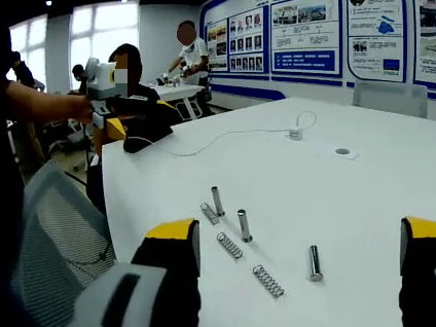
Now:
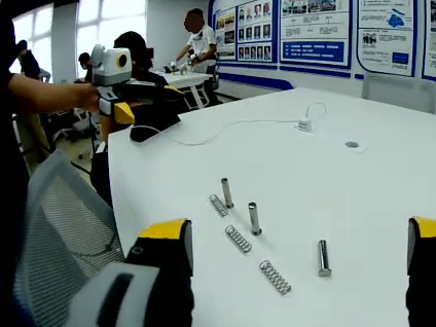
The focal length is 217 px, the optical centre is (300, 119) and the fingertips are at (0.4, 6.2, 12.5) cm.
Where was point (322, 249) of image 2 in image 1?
[313, 254]
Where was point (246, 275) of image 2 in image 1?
[239, 280]
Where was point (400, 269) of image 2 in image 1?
[393, 270]
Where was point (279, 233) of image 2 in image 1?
[270, 240]
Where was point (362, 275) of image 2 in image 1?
[354, 278]
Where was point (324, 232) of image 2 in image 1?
[314, 238]
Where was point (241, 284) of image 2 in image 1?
[234, 289]
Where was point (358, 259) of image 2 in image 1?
[350, 263]
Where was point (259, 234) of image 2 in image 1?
[250, 241]
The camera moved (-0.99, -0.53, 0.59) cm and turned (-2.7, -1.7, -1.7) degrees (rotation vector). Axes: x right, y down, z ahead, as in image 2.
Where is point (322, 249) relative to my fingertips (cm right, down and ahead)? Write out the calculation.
Same point in image 1: (313, 254)
Lens distortion: too large to triangulate
Depth by eye: about 26.1 cm
Right of the camera: about 3.0 cm
Down from the camera: about 17.9 cm
Offset = (right, down, depth) - fingertips = (3.0, 17.9, 26.1) - (0.4, 6.2, 12.5) = (2.6, 11.7, 13.6) cm
Would closing now pinch that exact spot? no
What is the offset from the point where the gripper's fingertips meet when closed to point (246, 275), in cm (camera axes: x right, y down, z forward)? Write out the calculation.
Same point in image 1: (239, 280)
Lens distortion: too large to triangulate
Depth by eye: about 22.1 cm
Right of the camera: about -7.0 cm
Down from the camera: about 20.0 cm
Offset = (right, down, depth) - fingertips = (-7.0, 20.0, 22.1) - (0.4, 6.2, 12.5) = (-7.4, 13.8, 9.6) cm
Would closing now pinch that exact spot? no
